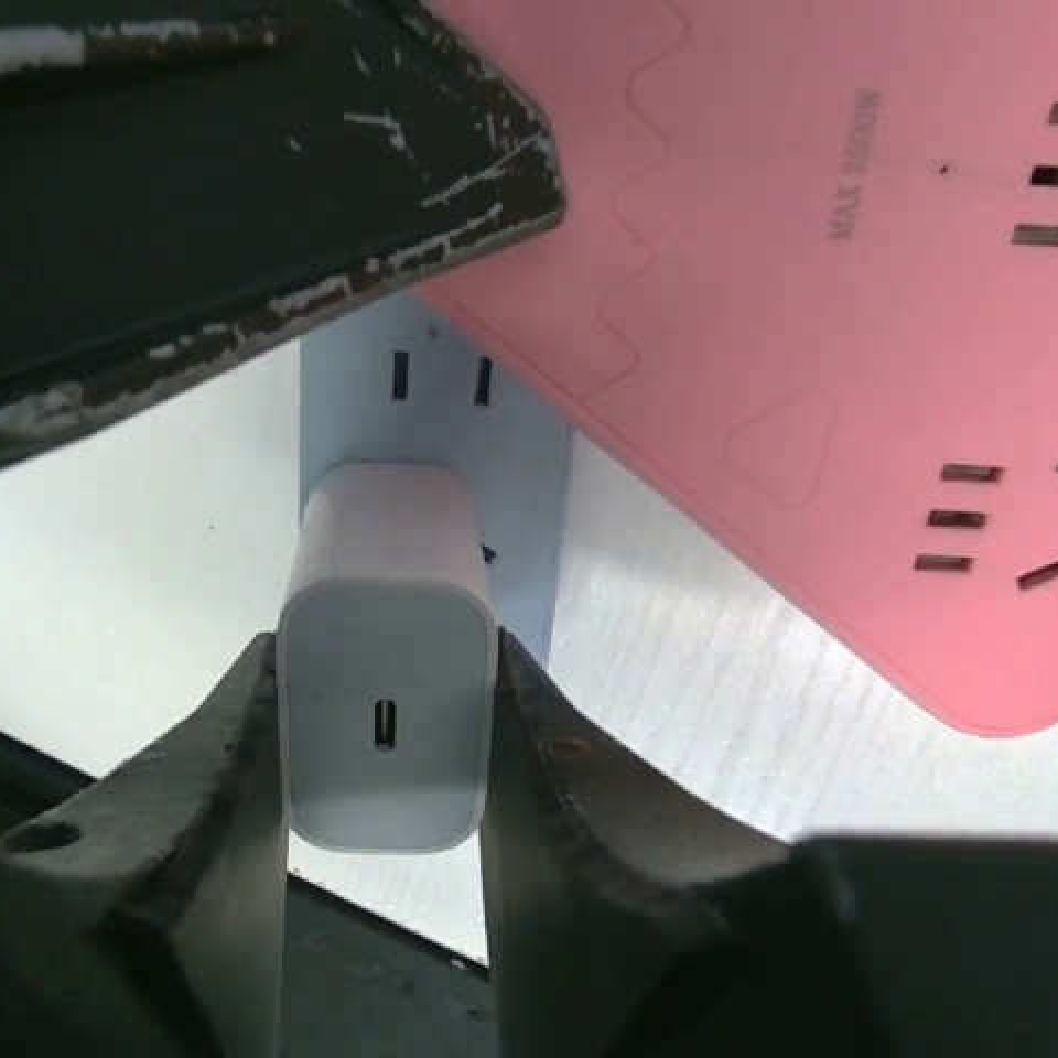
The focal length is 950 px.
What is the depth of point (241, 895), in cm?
9.7
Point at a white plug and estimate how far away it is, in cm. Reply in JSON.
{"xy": [389, 651], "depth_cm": 12.1}
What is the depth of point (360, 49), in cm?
9.7
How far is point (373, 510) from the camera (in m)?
0.143
